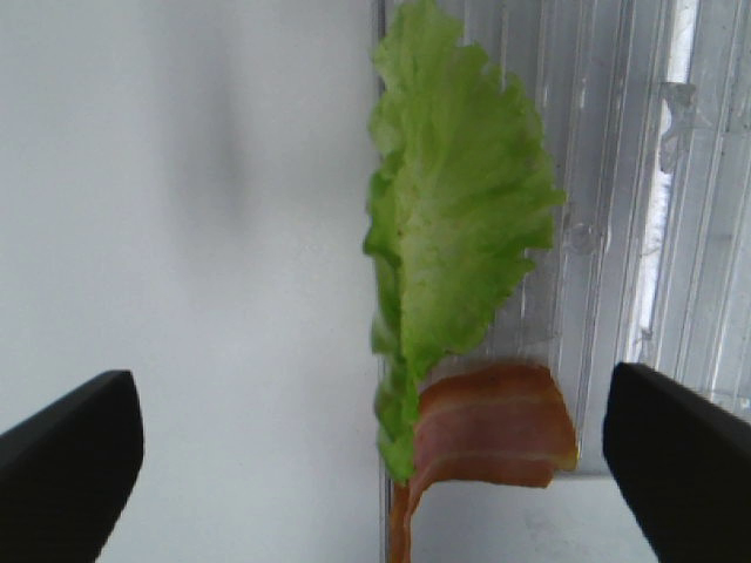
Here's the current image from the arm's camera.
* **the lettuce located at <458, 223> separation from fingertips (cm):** 7.3
